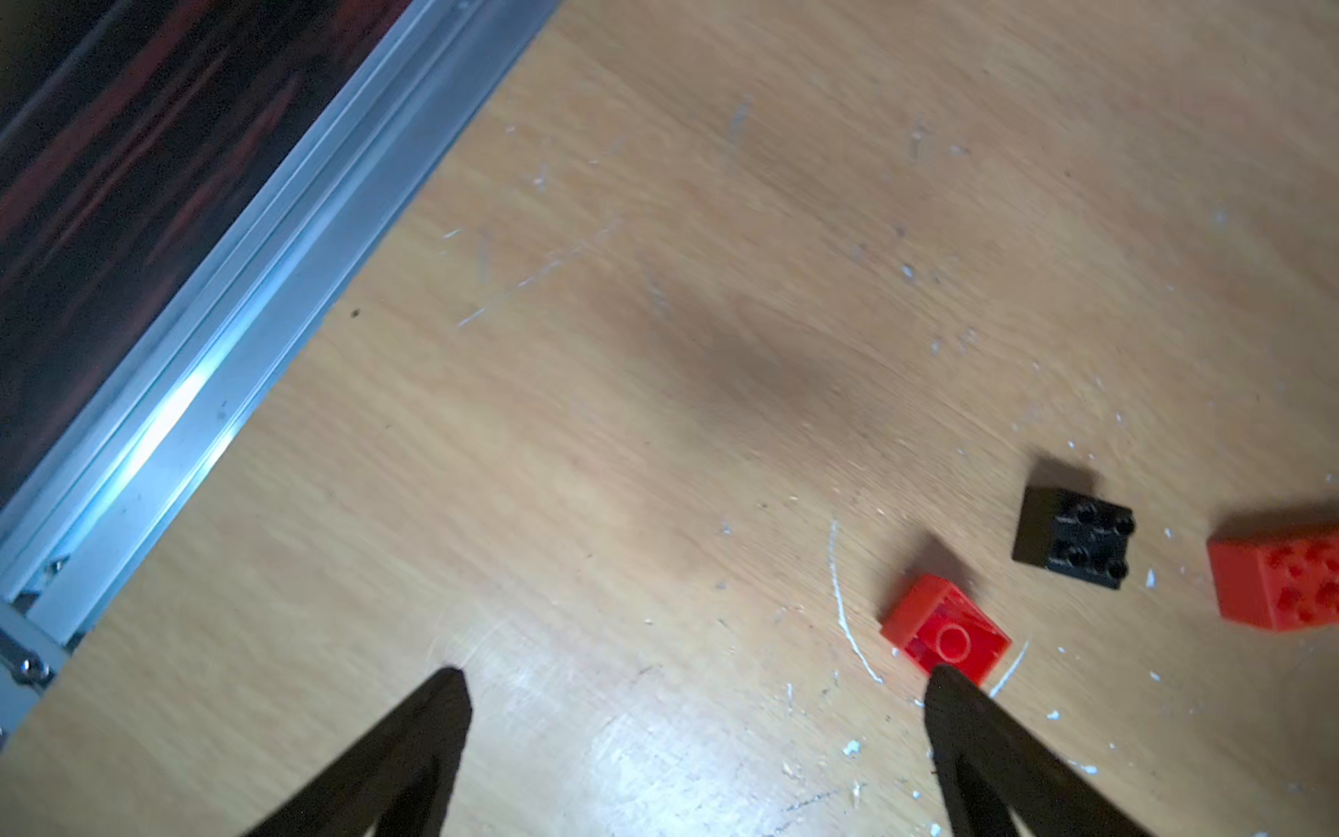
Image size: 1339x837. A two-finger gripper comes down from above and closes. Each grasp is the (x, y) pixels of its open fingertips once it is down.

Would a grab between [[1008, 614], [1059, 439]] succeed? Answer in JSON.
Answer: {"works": true}

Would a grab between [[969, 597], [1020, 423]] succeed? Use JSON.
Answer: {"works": false, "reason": "misses"}

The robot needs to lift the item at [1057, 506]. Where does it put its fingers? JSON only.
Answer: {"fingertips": [[1050, 610], [1076, 463]]}

